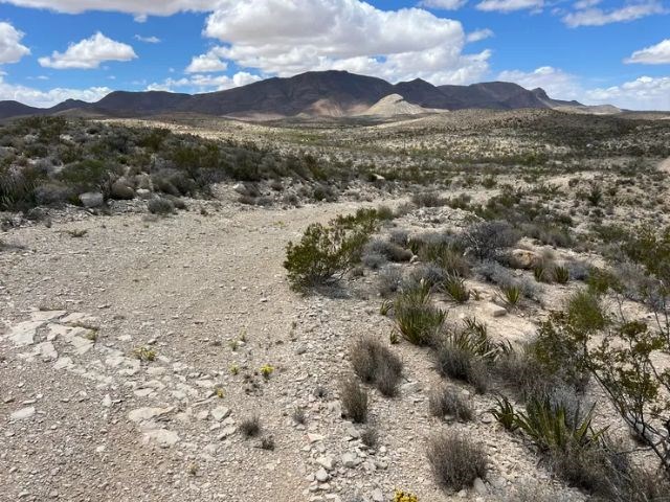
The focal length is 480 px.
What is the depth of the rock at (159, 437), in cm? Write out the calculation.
Edge pixels: (144, 433), (178, 442)
Physical size ≈ 35.9 cm
Apparent size = √((178 − 144)² + (442 − 433)²) = 35 px
Distance from the camera = focal length × physical size / apparent size = 480 × 35.9 / 35 = 492.3 cm
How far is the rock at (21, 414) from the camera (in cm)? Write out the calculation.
Edge pixels: (10, 418), (35, 410)
Physical size ≈ 27.8 cm
Apparent size = √((35 − 10)² + (418 − 410)²) = 26 px
Distance from the camera = focal length × physical size / apparent size = 480 × 27.8 / 26 = 513.2 cm
